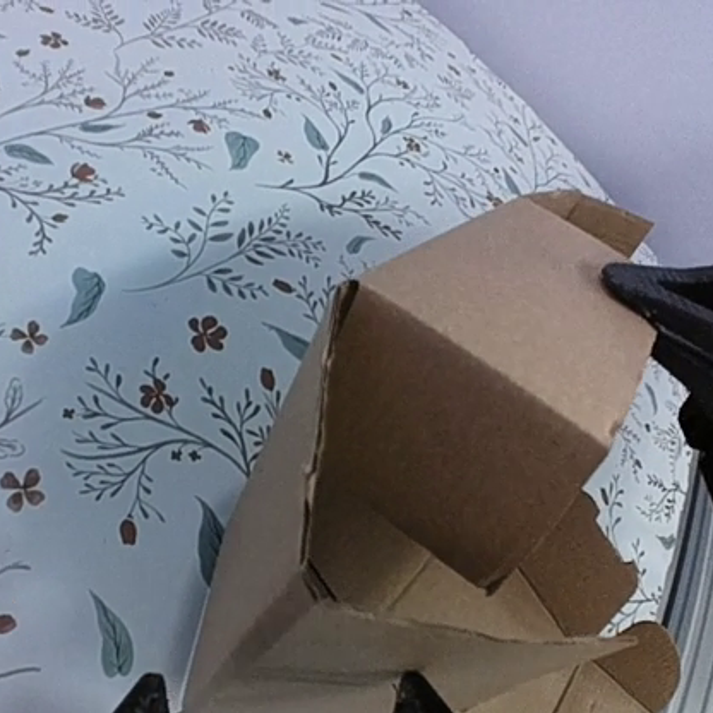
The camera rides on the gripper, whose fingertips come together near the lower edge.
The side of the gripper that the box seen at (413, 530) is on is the right.
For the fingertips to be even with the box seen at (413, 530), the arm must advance 3.9 cm.
